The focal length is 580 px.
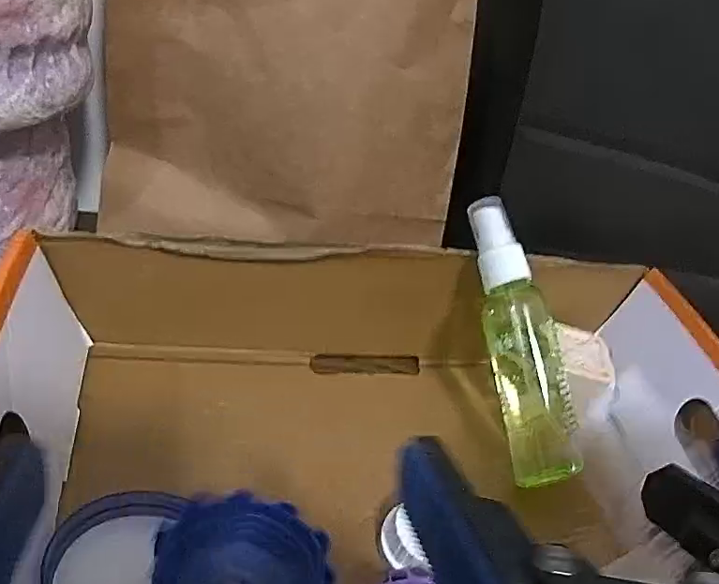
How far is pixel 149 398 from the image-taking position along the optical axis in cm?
23.8

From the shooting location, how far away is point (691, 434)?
25.1 centimetres

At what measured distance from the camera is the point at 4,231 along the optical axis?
264 mm

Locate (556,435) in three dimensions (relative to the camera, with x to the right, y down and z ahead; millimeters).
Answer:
(86, 60, 233)

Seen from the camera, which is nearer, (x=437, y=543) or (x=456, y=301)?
(x=437, y=543)

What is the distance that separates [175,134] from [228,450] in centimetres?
17.6

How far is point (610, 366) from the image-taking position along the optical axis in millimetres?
285

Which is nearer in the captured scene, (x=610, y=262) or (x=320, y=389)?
(x=320, y=389)

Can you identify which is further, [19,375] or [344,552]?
[344,552]

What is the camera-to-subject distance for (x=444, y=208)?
328mm

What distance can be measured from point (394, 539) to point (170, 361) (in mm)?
132

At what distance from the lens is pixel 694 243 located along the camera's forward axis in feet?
1.061

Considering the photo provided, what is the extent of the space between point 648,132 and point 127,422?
0.298 metres

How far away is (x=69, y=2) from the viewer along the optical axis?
8.97 inches

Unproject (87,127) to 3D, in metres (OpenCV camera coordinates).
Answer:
(-0.165, -0.104, 0.319)

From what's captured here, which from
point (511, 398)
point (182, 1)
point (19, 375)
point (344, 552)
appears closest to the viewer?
point (19, 375)

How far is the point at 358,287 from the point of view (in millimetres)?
264

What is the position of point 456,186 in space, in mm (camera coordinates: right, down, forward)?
(58, -60, 328)

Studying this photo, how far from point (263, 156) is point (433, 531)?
0.243 m

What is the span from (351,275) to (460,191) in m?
0.103

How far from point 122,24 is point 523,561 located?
30.5 centimetres

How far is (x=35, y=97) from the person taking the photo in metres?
0.227

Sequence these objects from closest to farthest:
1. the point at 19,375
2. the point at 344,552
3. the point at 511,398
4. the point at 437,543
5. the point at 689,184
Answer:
the point at 437,543 → the point at 19,375 → the point at 344,552 → the point at 511,398 → the point at 689,184
